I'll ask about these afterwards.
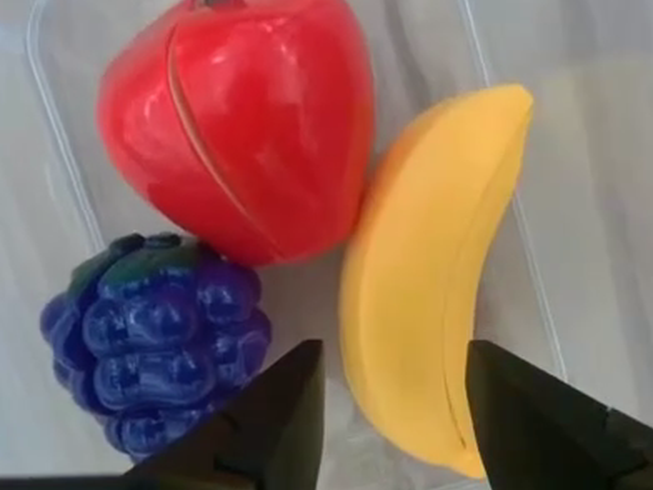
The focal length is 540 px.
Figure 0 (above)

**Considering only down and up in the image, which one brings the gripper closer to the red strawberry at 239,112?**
Up.

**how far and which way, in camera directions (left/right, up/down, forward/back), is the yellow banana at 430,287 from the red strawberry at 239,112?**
4.0 centimetres right, 3.4 centimetres down, 2.3 centimetres forward.

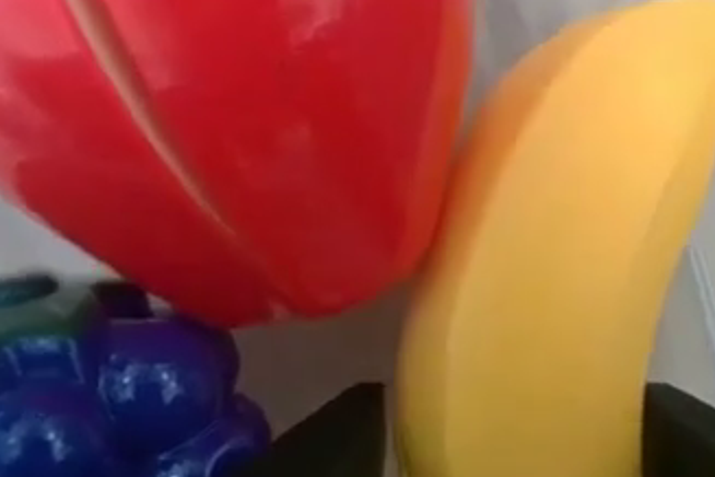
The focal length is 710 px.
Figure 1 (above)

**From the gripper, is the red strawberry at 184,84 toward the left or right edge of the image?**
Left.

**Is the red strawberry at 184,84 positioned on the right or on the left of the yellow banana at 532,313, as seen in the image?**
Left.

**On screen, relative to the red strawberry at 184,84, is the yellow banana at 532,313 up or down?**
Down.

